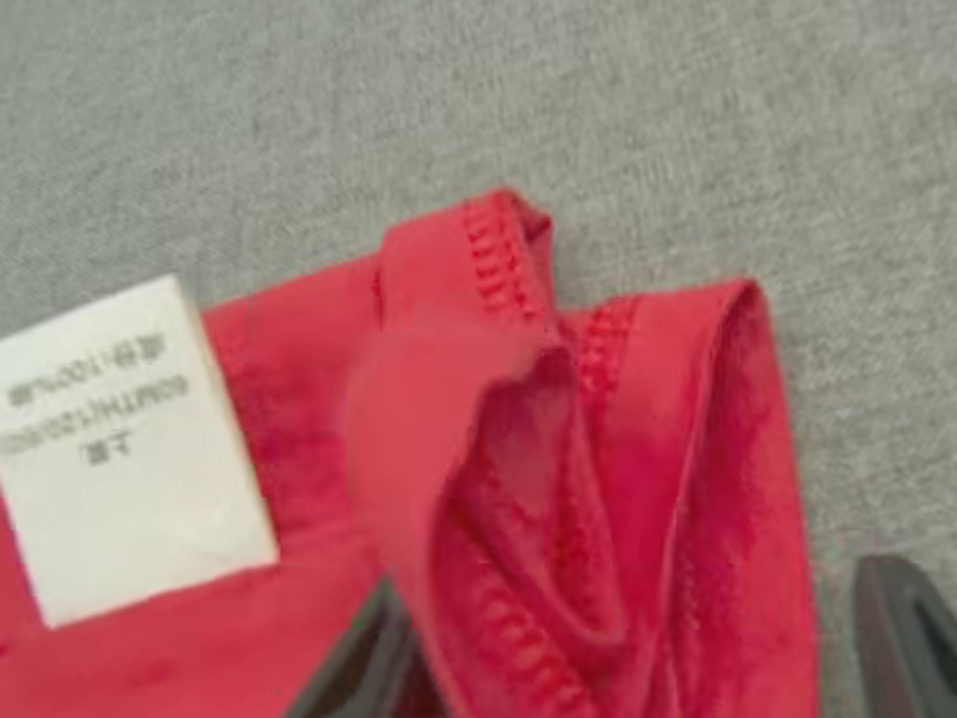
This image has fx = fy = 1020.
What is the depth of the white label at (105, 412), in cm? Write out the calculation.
True span ≈ 3.4 cm
Edge pixels: (72, 310), (163, 590)
Span in pixels = √((163 − 72)² + (590 − 310)²) = 294 px
Depth = focal length × true span ÷ span in pixels = 1020 × 3.4 ÷ 294 = 11.8 cm
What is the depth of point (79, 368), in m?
0.115
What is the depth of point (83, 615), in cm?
11.8
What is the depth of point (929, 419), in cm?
10.7
